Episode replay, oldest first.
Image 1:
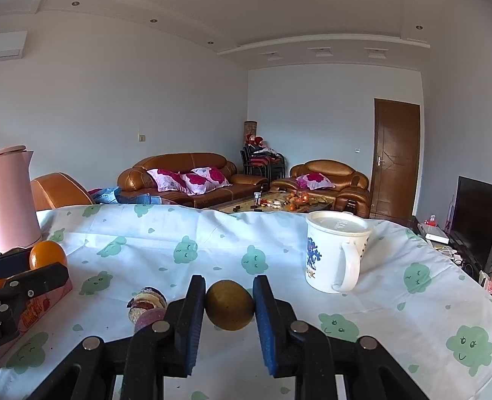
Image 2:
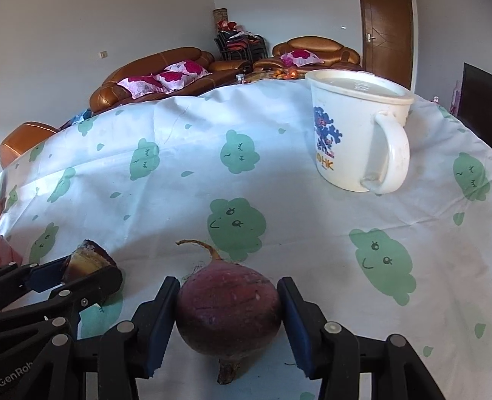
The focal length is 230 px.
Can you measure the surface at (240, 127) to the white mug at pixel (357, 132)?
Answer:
14.8 cm
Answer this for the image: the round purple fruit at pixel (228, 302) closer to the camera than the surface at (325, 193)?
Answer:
Yes
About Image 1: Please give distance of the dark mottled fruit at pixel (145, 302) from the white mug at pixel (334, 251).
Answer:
23.0 cm
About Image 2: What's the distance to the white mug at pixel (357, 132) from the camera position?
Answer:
15.9 cm
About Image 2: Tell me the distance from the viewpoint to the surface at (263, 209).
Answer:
19.0 cm
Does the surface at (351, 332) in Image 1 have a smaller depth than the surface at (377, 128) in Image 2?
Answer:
No
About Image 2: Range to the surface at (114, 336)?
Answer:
5.9 cm
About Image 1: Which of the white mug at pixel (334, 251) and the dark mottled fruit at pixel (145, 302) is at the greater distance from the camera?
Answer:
The white mug
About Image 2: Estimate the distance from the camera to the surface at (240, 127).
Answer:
27.0 cm
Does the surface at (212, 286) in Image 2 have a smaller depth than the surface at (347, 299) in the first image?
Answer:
Yes
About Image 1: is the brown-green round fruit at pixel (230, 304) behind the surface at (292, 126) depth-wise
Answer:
No
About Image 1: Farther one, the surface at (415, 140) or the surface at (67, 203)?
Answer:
The surface at (415, 140)
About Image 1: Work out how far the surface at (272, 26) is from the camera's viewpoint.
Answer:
279.3 cm
